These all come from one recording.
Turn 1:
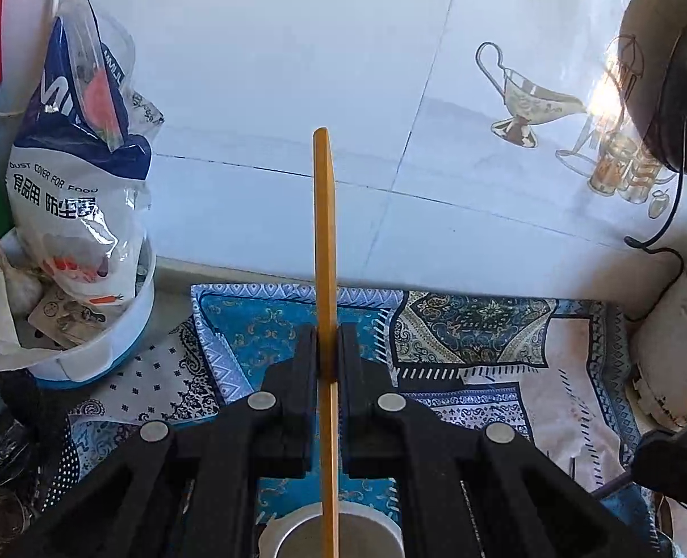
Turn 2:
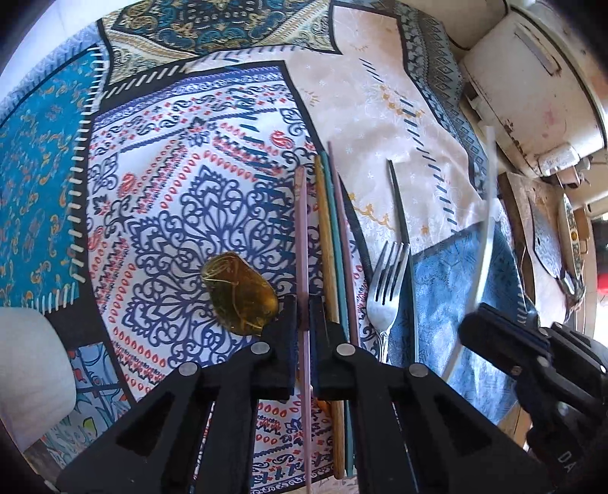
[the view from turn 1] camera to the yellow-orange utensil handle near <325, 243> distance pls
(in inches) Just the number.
4.6

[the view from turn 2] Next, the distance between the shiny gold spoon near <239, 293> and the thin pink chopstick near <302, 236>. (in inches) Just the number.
1.8

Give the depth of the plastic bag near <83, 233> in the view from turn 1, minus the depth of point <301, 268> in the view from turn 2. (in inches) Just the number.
2.6

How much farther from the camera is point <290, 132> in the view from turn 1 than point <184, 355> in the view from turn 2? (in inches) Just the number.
6.4

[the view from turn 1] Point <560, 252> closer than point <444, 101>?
no

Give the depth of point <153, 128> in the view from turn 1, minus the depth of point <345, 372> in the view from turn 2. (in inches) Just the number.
4.7

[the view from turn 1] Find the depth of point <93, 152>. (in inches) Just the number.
6.3

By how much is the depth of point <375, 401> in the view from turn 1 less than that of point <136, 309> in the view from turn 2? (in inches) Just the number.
0.8

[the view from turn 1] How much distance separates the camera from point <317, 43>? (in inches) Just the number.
8.6

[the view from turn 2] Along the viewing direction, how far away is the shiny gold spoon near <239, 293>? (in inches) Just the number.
4.4

